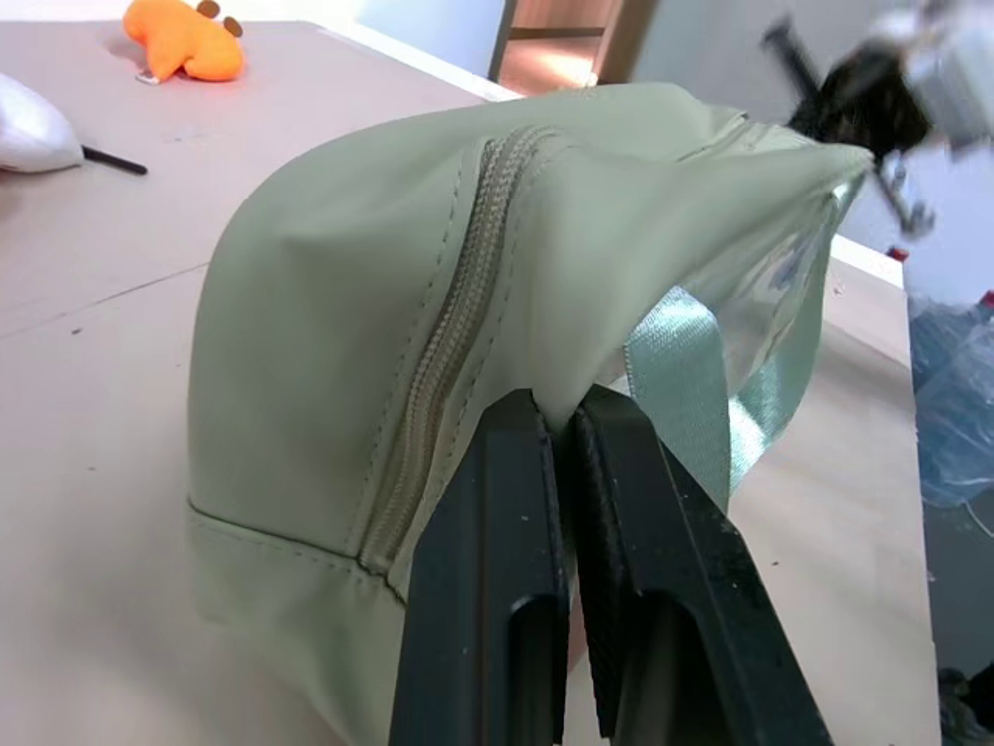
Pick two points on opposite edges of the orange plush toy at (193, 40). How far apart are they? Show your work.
Actual size ≈ 7.6 cm
Edges: (139, 42), (235, 39)
Size in the image = √((235 - 139)² + (42 - 39)²) = 96 px
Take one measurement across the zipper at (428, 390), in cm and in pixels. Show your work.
Actual size ≈ 8.8 cm
Edges: (366, 563), (523, 127)
Size in the image = √((523 - 366)² + (563 - 127)²) = 463 px
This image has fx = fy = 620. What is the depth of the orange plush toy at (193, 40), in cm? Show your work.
Distance = focal length × actual size / size in the image = 620 × 7.6 / 96 = 49.1 cm
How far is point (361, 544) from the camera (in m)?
0.122
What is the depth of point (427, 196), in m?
0.106
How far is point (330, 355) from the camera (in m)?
0.115
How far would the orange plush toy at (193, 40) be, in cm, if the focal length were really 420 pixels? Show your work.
Distance = focal length × actual size / size in the image = 420 × 7.6 / 96 = 33.2 cm
